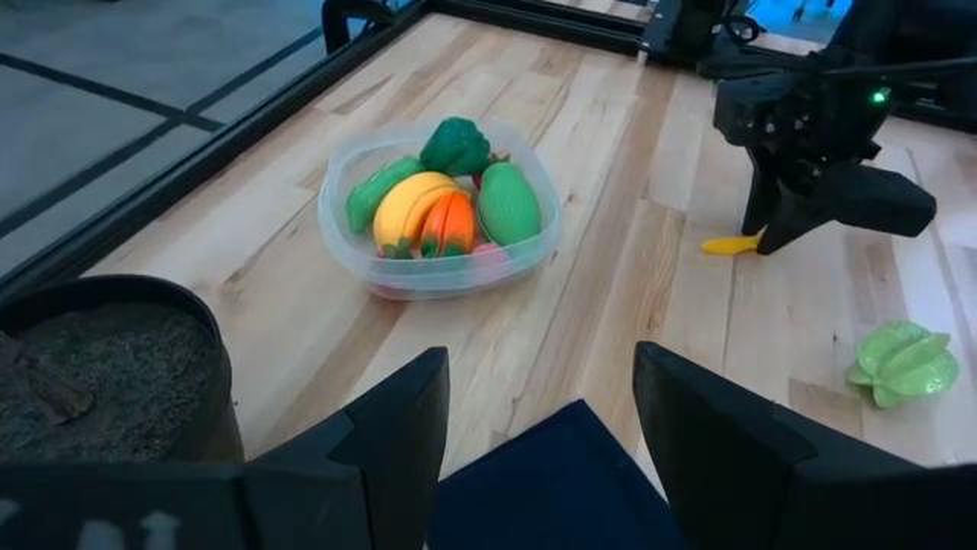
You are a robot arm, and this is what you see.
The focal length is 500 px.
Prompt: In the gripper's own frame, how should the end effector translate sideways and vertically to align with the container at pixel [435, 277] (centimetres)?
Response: Left 4.8 centimetres, then down 5.2 centimetres

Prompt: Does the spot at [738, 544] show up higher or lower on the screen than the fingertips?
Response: Lower

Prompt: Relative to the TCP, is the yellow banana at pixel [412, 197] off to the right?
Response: Nope

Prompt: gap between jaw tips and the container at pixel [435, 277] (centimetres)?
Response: 21.8 centimetres

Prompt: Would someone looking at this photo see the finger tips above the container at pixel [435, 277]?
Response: Nope

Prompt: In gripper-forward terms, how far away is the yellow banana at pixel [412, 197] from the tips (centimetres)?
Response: 27.8 centimetres

